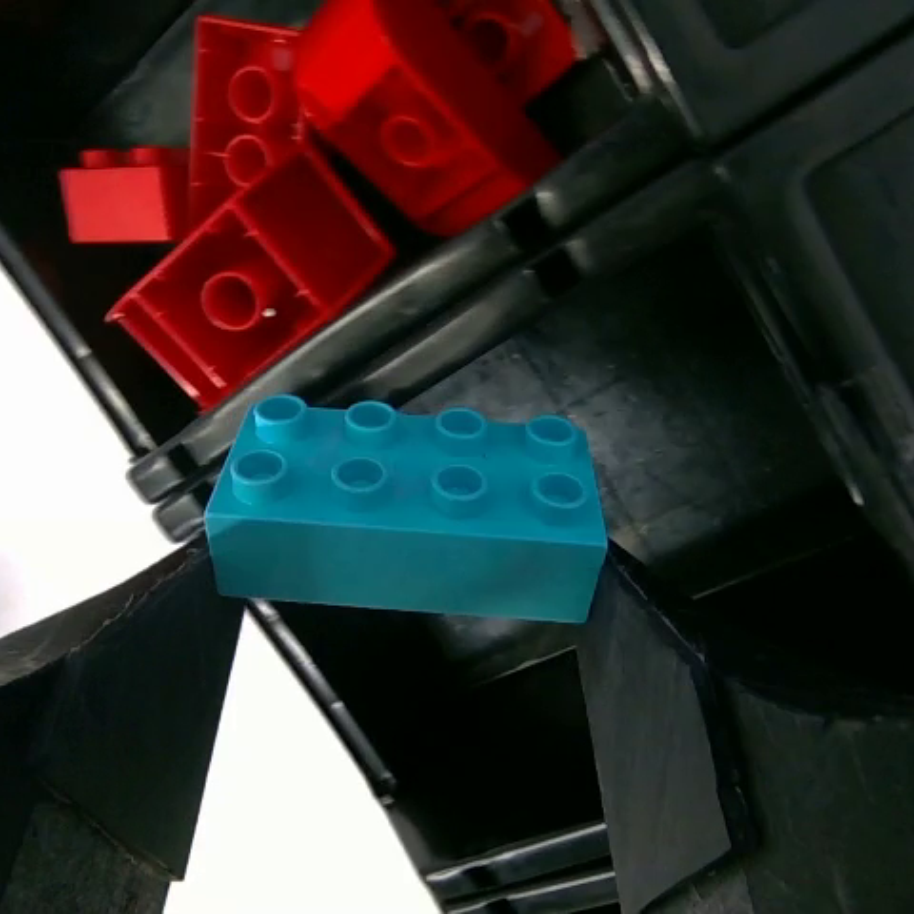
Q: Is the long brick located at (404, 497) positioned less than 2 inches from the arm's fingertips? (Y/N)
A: Y.
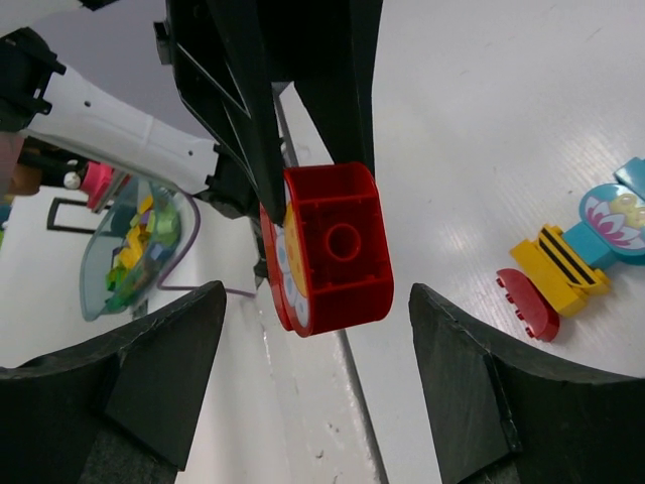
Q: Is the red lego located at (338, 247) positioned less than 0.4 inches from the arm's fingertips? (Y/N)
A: N.
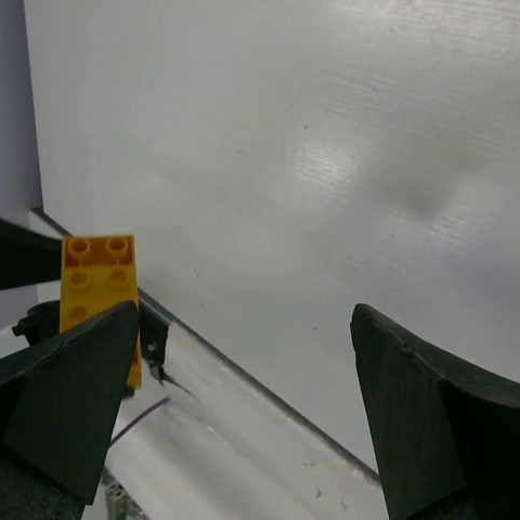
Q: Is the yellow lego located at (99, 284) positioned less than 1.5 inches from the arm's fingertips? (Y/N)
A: N.
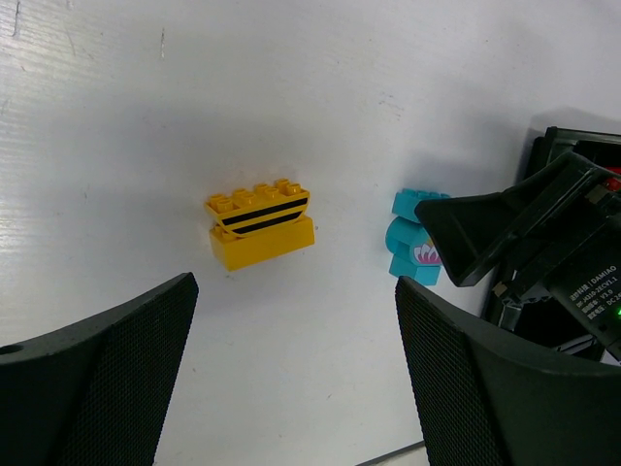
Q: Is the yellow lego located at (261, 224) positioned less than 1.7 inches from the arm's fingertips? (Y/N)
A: N.
